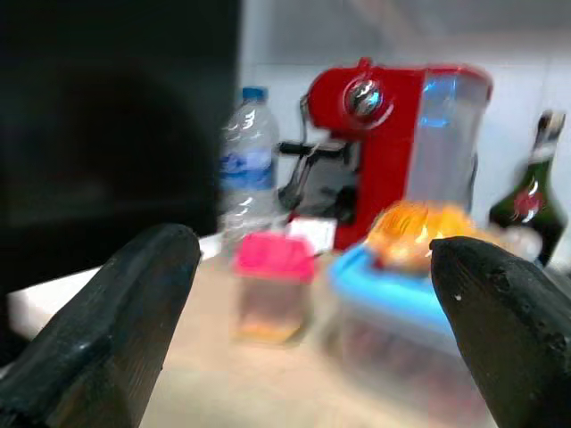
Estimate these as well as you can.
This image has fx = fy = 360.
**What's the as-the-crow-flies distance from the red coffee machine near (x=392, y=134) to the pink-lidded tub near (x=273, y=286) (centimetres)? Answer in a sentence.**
The distance of the red coffee machine near (x=392, y=134) from the pink-lidded tub near (x=273, y=286) is about 32.0 cm.

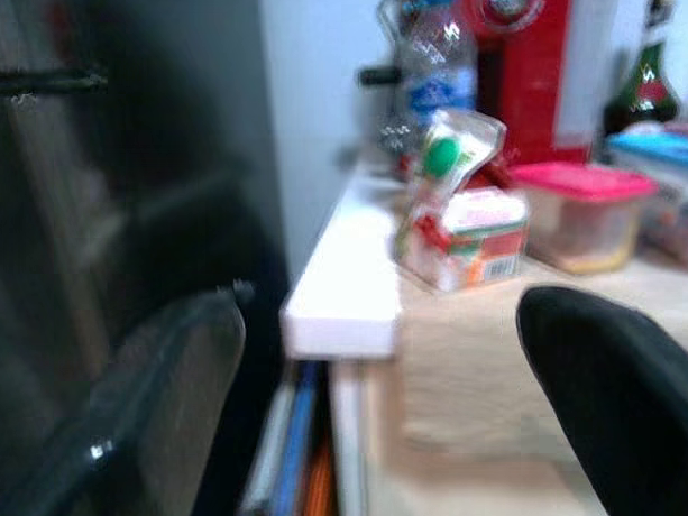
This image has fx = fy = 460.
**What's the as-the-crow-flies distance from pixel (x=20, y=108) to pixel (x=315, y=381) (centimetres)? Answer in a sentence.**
The distance of pixel (x=20, y=108) from pixel (x=315, y=381) is about 24.6 cm.

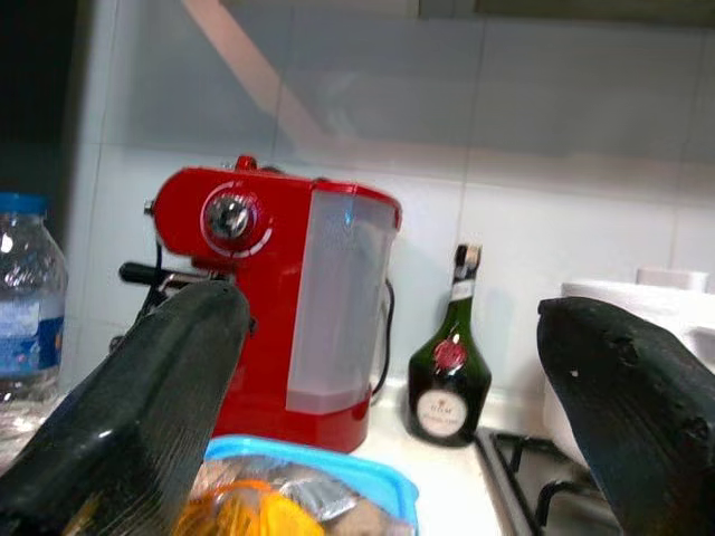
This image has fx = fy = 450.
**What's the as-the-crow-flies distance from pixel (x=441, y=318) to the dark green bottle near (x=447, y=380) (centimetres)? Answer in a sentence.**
The distance of pixel (x=441, y=318) from the dark green bottle near (x=447, y=380) is about 11.4 cm.

